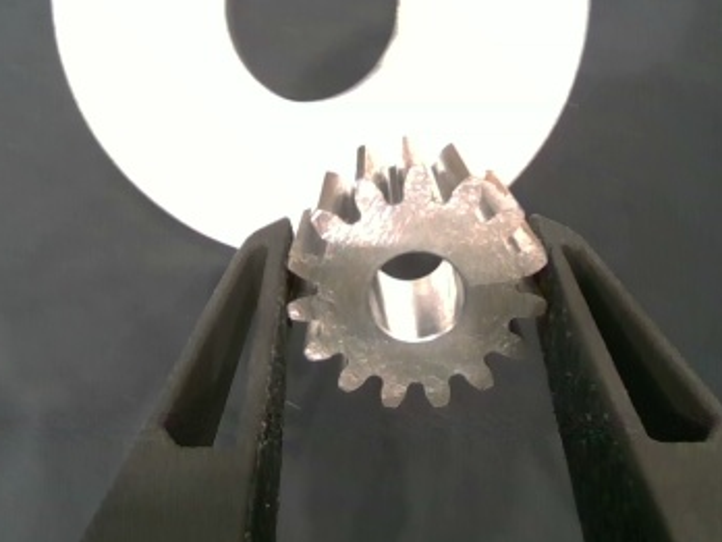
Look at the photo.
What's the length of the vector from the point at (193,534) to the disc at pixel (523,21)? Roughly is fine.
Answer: 15 cm
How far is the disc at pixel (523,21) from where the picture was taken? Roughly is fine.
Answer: 17 cm
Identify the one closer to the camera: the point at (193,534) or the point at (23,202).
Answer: The point at (193,534)
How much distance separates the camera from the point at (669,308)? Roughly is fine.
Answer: 19 cm
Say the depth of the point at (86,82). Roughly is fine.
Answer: 18 cm
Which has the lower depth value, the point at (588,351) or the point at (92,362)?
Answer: The point at (588,351)
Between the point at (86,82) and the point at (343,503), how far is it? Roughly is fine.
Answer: 15 cm
